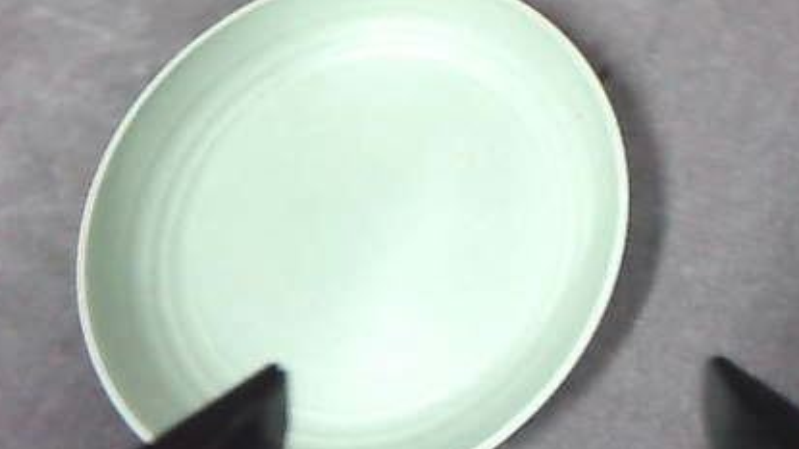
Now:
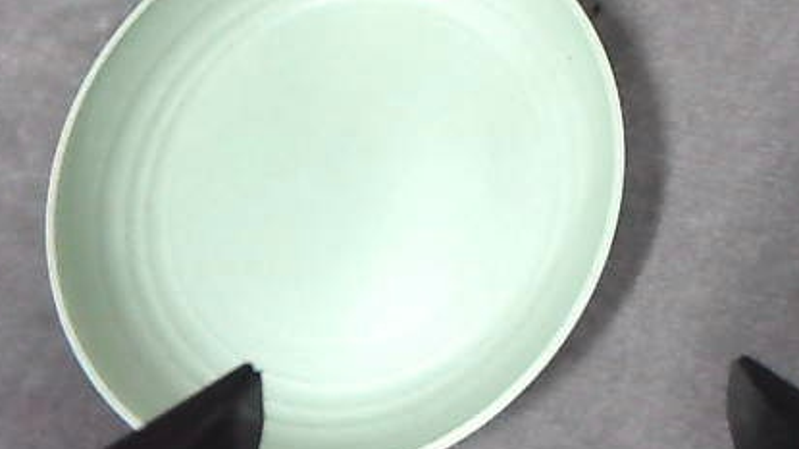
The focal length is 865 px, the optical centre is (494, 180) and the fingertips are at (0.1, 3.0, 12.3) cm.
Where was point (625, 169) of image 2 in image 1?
[628, 220]
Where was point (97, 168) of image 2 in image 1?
[128, 203]
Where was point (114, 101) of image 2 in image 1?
[148, 141]
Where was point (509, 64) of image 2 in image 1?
[522, 120]
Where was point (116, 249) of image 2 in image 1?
[142, 279]
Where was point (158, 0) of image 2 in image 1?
[196, 50]
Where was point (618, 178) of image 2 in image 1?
[622, 227]
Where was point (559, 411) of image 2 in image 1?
[558, 445]
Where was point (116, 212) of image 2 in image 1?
[144, 245]
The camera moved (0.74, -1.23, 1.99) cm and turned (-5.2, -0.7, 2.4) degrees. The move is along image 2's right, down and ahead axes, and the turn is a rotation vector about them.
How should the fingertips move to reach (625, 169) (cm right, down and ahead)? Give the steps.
Match in image 1: (628, 220)
Lens distortion: small
Corrected for the turn = (628, 220) rotated by (5.2, 0.7, -2.4) degrees = (639, 136)
Disparity in y = 136 − 169 = -33 px
Pixels from centre = 136 − 180 = -44 px
Depth = (focal length × move down − pixels from centre × move ahead) / disparity = (865 × (-1.23) − (-44) × 1.99) / (-33) = (-1063.95 − (-87.56)) / (-33) = -976.39 / (-33) = 29.6 cm
Right of the camera = (x − centre x) × depth / focal length = (625 − 494) × 29.6 / 865 = 4.5 cm
Down from the camera = (y − centre y) × depth / focal length = (169 − 180) × 29.6 / 865 = -0.4 cm
Offset = (right, down, depth) − fingertips = (4.5, -0.4, 29.6) − (0.1, 3.0, 12.3) = (4.4, -3.4, 17.3) cm
Between the fingers? no
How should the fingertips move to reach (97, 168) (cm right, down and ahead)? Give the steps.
Match in image 1: (128, 203)
Lens distortion: small
Corrected for the turn = (128, 203) rotated by (5.2, 0.7, -2.4) degrees = (140, 140)
Disparity in x = 140 − 97 = 43 px
Pixels from centre = 140 − 494 = -354 px
Depth = (focal length × move right − pixels from centre × move ahead) / disparity = (865 × 0.74 − (-354) × 1.99) / 43 = (640.1 − (-704.46)) / 43 = 1344.56 / 43 = 31.3 cm
Right of the camera = (x − centre x) × depth / focal length = (97 − 494) × 31.3 / 865 = -14.4 cm
Down from the camera = (y − centre y) × depth / focal length = (168 − 180) × 31.3 / 865 = -0.4 cm
Offset = (right, down, depth) − fingertips = (-14.4, -0.4, 31.3) − (0.1, 3.0, 12.3) = (-14.5, -3.4, 19.0) cm
Between the fingers? no
